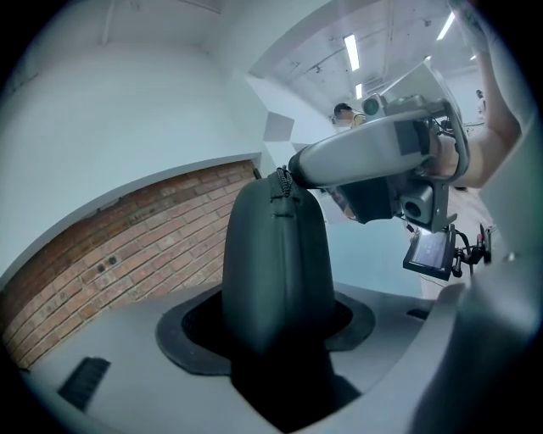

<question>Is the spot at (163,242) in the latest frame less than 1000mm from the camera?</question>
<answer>Yes.</answer>
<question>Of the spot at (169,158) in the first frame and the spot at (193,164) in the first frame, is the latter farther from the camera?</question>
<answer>Yes.</answer>
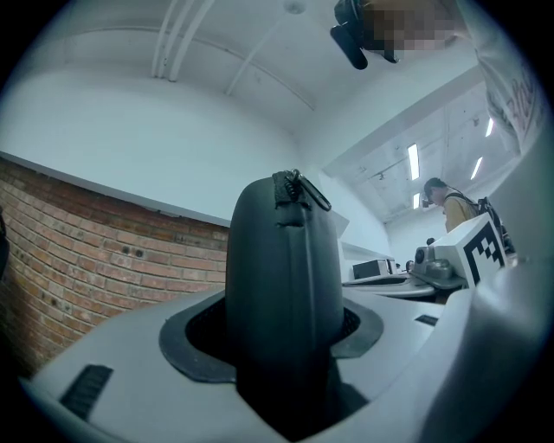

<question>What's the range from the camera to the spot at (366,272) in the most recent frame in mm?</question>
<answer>1283</answer>
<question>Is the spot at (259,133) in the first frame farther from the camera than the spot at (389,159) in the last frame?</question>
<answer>No.</answer>
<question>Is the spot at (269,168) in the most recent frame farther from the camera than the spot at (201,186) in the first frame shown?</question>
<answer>Yes.</answer>
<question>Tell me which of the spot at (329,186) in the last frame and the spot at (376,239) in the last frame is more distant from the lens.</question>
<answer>spot at (376,239) in the last frame</answer>
